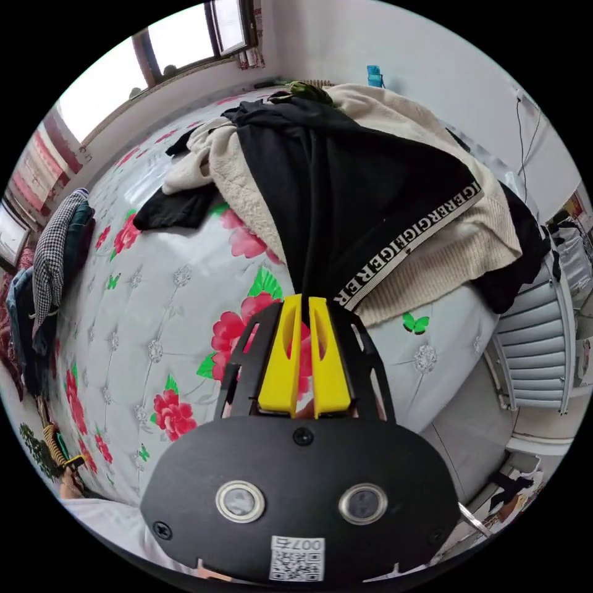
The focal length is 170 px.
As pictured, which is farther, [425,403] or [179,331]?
[179,331]

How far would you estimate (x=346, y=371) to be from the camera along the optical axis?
0.070 metres

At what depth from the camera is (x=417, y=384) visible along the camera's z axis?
0.157 m

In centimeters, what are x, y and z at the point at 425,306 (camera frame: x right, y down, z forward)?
(15.9, 0.6, 18.0)

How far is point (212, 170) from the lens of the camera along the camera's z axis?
208 mm

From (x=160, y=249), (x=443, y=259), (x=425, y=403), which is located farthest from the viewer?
(x=160, y=249)

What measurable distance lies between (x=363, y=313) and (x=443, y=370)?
12.9cm

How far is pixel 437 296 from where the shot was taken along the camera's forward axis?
0.586 ft

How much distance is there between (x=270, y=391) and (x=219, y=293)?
0.172 meters

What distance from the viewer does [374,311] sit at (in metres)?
0.183

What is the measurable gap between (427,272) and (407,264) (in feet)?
0.102

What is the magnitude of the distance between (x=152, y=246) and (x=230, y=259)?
0.579 feet

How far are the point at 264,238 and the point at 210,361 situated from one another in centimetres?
15.7

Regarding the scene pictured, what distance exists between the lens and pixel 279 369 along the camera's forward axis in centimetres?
7.2

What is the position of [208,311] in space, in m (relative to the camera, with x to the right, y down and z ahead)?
(-0.110, 0.012, 0.199)

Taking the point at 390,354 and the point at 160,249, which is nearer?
the point at 390,354

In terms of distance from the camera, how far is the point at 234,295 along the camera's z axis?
0.666 feet

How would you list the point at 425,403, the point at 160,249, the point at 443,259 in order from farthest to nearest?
the point at 160,249 → the point at 443,259 → the point at 425,403

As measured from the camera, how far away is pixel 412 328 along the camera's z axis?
0.575 ft

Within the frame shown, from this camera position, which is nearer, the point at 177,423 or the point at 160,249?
the point at 177,423

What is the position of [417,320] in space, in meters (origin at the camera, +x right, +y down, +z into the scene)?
(0.144, 0.022, 0.177)

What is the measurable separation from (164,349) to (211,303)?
95mm

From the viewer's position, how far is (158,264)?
8.88 inches
